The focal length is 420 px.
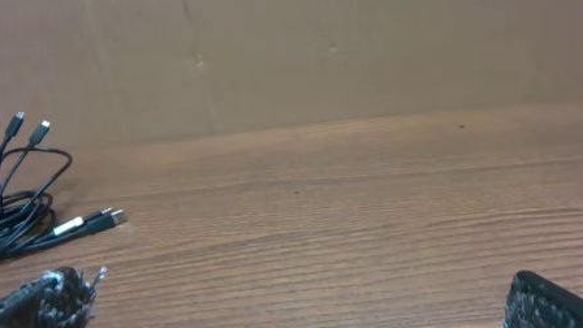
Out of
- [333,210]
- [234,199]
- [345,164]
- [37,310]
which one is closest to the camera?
[37,310]

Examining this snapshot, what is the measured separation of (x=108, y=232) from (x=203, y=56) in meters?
0.271

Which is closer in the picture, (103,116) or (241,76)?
(241,76)

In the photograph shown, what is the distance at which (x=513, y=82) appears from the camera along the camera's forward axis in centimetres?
57.7

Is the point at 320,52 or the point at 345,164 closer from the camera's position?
the point at 345,164

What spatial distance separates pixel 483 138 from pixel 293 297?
1.076 ft

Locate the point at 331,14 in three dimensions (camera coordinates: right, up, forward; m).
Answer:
(0.054, 0.200, 0.553)

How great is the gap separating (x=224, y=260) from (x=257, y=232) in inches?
1.78

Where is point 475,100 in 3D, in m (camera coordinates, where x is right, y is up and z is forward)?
(0.265, 0.091, 0.593)

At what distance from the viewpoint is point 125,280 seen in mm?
388

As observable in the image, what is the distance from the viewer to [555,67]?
0.562 meters

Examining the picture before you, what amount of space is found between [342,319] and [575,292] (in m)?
0.170

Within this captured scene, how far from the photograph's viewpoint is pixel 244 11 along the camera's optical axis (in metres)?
0.560

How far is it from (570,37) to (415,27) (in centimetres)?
20.8

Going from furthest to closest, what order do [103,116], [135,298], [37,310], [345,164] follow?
1. [103,116]
2. [345,164]
3. [135,298]
4. [37,310]

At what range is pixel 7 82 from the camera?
0.633m

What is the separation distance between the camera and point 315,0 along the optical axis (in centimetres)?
54.7

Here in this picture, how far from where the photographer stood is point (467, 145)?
1.669 ft

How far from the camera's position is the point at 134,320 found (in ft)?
1.132

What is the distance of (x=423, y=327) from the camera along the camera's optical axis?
0.982 feet

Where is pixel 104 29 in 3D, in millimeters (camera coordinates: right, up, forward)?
(-262, 189, 586)

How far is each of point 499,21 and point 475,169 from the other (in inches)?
8.77

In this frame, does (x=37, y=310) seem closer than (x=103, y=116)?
Yes
